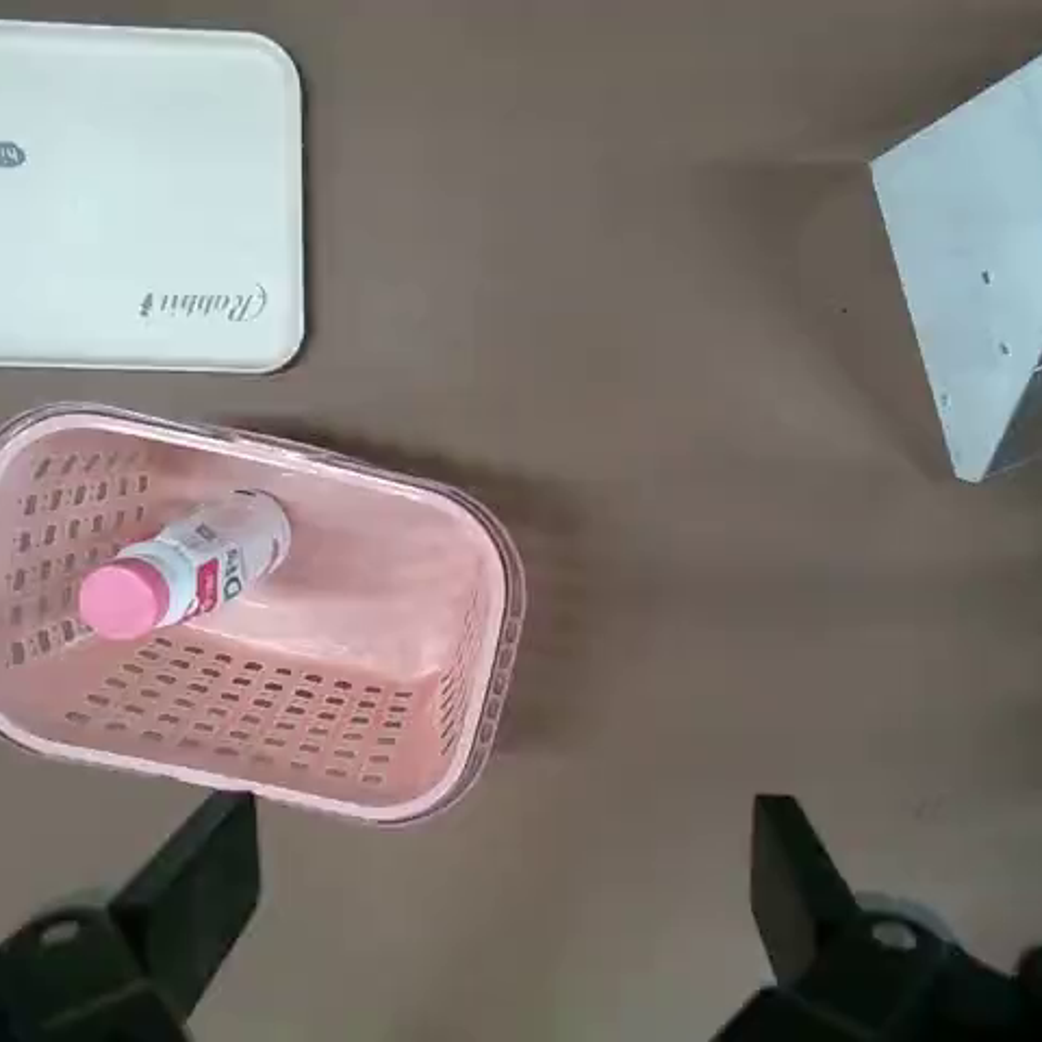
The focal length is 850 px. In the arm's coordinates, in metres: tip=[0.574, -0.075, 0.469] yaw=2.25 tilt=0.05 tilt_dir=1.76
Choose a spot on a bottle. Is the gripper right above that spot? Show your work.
Bottle: pixel (172, 576)
Where the gripper would land: (524, 505)
Gap right in the image ≈ -0.179 m
Gap up in the image ≈ -0.012 m
Image right, in the arm's axes = (cos(yaw), sin(yaw)) = (cos(2.25), sin(2.25)) = (-0.628, 0.778)
Image up, in the arm's axes = (-sin(yaw), cos(yaw)) = (-0.778, -0.628)
Move = gap right × image right + gap up × image up = -0.179 × (-0.628, 0.778) + (-0.012) × (-0.778, -0.628) = (0.122, -0.132) m
Target = tip + move = (0.574, -0.075) + (0.122, -0.132) = (0.696, -0.207) m
Length of the move = √(0.122² + (-0.132)²) = 0.180 m
Lined up (within 0.02 m)? 0.180 ≥ 0.02, so no
